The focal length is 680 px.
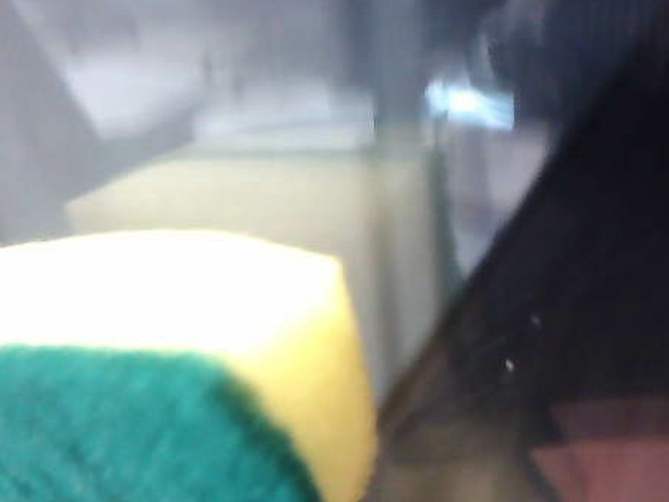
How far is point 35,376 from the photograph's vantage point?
4.30 inches

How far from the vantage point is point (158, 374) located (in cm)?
10.1

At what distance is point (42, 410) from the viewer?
11.0 centimetres

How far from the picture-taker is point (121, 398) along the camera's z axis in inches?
4.11

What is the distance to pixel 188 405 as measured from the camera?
0.100m

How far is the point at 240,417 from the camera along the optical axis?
0.098 m

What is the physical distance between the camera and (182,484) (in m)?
0.105
